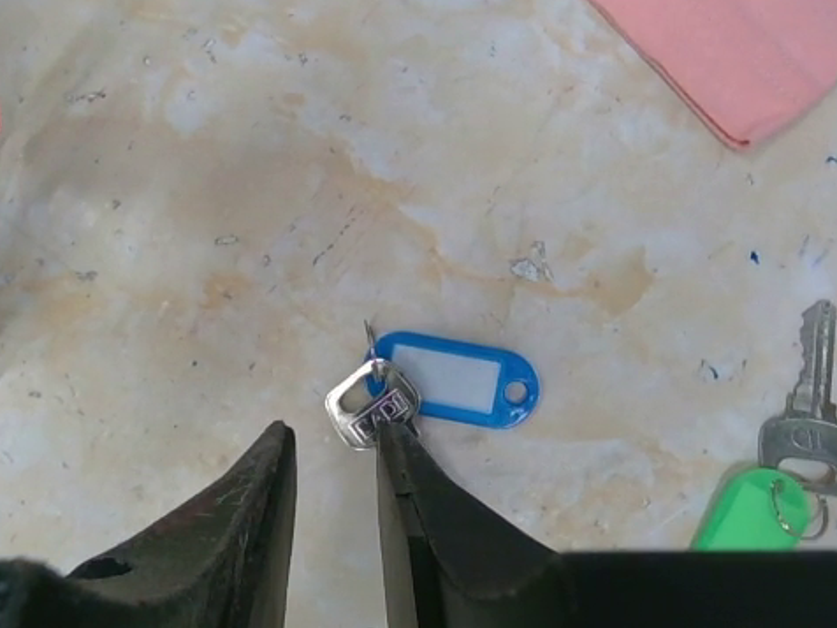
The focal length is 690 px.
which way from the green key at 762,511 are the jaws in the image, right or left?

Left.

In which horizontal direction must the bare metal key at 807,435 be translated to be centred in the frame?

Left.

